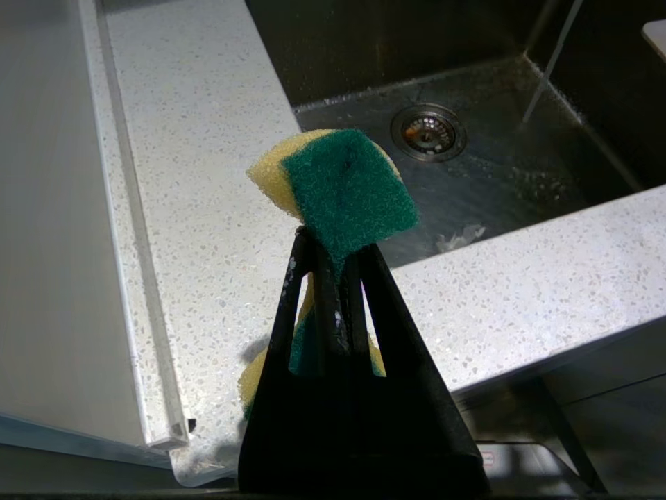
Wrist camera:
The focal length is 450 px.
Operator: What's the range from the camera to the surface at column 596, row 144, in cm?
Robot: 73.6
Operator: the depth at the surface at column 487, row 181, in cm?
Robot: 69.3
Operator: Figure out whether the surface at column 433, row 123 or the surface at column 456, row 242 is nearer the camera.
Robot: surface at column 456, row 242
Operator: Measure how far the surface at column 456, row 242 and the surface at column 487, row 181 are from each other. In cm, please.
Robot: 12.2
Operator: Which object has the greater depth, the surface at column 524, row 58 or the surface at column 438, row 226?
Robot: surface at column 524, row 58
